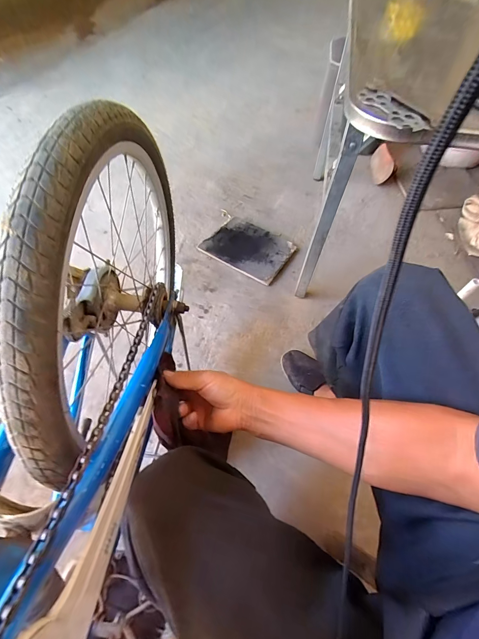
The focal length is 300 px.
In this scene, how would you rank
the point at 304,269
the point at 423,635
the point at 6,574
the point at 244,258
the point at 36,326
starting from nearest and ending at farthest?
the point at 36,326, the point at 6,574, the point at 423,635, the point at 304,269, the point at 244,258

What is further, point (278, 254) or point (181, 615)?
point (278, 254)

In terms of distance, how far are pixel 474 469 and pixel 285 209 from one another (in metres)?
1.052

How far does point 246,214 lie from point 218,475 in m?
0.975

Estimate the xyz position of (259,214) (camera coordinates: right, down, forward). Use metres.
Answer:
(0.077, -0.402, 1.152)

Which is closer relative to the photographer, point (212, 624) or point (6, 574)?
point (6, 574)

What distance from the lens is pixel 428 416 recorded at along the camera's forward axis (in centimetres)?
30.6

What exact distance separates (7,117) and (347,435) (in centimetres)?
224.7

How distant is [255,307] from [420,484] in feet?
2.198

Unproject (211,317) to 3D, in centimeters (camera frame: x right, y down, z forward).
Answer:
(-8.5, -0.8, 91.4)

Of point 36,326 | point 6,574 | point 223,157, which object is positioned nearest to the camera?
point 36,326

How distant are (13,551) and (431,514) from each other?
1.317ft

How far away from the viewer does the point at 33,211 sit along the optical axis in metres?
0.211

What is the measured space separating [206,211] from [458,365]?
1012 mm

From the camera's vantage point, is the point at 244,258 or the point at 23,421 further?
the point at 244,258

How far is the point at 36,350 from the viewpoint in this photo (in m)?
0.216

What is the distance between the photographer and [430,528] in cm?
34.3

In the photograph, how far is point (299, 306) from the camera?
927mm

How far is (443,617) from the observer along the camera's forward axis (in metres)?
0.263

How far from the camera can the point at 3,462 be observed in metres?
0.267

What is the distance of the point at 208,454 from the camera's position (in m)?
0.397

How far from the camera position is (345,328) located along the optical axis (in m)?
0.409

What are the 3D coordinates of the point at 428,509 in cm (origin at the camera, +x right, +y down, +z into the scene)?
(20.7, 20.8, 33.3)
